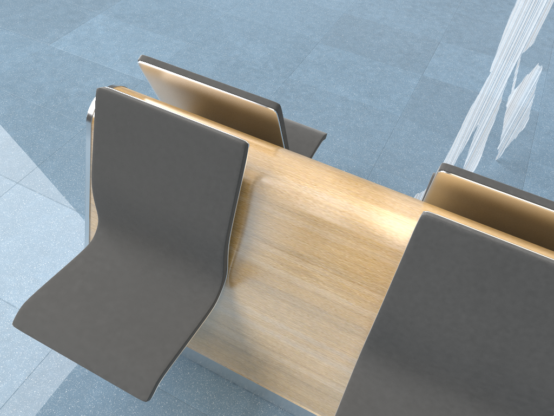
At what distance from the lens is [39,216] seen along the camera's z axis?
7.15ft

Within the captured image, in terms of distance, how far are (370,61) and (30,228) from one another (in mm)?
2286

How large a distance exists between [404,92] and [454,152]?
920 millimetres

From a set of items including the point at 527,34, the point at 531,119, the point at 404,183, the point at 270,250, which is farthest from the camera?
the point at 531,119

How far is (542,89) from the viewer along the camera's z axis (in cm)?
310

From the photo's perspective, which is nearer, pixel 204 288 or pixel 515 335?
pixel 515 335

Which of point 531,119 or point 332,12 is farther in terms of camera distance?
point 332,12

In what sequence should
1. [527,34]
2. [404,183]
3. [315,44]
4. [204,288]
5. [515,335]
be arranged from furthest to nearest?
[315,44] → [404,183] → [527,34] → [204,288] → [515,335]

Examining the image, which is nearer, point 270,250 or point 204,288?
point 270,250

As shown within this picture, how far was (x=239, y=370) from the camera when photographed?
171cm

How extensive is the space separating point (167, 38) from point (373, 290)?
253cm

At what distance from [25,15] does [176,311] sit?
2.83m

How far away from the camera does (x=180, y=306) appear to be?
1501 mm

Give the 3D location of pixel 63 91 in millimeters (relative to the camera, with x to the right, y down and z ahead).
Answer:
(-1243, -677, 2786)

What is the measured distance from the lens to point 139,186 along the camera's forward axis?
145 centimetres

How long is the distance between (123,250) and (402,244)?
0.92m

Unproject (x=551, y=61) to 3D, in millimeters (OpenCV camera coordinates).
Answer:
(1907, -1018, 3338)

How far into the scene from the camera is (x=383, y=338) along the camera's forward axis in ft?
4.36

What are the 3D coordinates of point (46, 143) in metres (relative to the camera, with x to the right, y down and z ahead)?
(-1.20, -0.34, 2.49)

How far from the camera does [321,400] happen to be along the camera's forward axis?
5.25 feet

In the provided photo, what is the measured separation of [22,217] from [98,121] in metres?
1.02

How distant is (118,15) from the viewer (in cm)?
338

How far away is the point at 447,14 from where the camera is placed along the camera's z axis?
3.70 m
